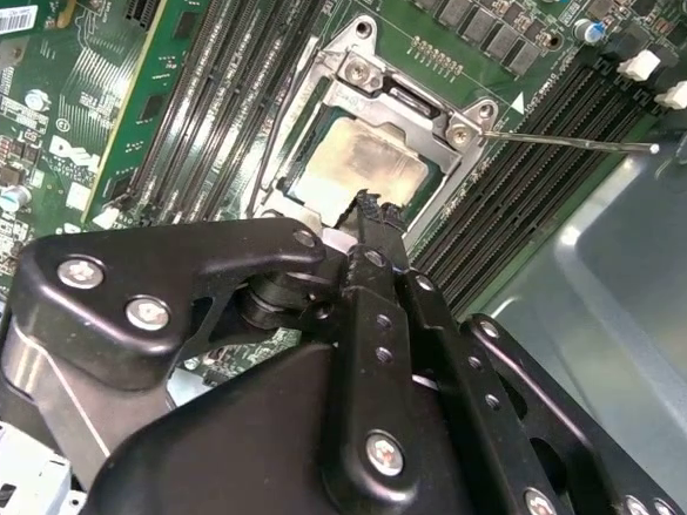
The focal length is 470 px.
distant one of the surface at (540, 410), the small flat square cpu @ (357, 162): small flat square cpu @ (357, 162)
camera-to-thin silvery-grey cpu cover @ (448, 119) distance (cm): 17.8
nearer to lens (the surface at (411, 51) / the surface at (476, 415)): surface at (476, 415)
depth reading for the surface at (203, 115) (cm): 17.4
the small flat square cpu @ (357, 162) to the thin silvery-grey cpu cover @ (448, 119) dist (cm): 3.8
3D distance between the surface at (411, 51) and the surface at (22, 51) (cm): 12.7
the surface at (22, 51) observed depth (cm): 14.2
